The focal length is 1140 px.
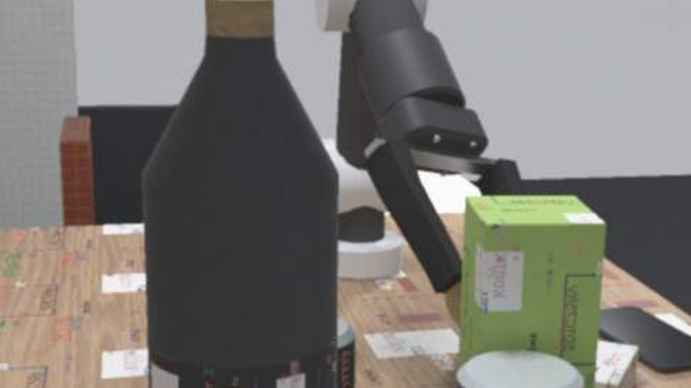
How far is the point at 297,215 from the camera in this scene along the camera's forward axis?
1.629ft

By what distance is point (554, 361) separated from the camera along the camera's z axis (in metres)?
0.599

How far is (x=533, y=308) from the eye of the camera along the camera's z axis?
24.40 inches

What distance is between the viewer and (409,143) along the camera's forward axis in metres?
0.765

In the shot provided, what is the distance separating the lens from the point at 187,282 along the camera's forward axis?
0.499 m

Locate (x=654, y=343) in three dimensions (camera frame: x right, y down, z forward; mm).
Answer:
(262, 127, 949)

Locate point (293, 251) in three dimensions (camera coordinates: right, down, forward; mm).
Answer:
(-22, 25, 499)

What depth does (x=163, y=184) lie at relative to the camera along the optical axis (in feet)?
1.633

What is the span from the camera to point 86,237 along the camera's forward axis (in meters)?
1.296

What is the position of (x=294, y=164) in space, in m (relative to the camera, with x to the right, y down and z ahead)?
(-0.022, -0.013, 0.497)

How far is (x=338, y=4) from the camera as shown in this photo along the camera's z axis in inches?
33.06

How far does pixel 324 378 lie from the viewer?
0.528 m
